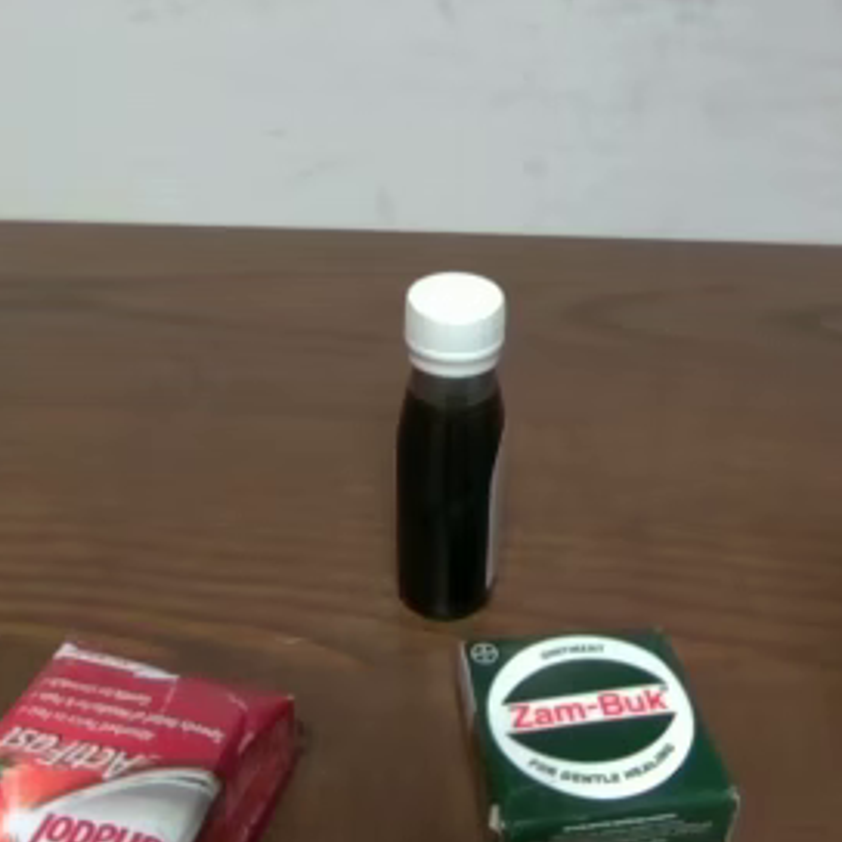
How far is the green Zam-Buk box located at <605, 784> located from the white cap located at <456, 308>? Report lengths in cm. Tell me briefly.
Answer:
Best guess: 13.5 centimeters.
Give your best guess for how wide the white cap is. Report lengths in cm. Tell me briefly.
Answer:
Somewhere near 2.8 centimeters.
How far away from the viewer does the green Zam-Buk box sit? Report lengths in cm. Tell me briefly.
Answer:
Estimated at 25.8 centimeters.
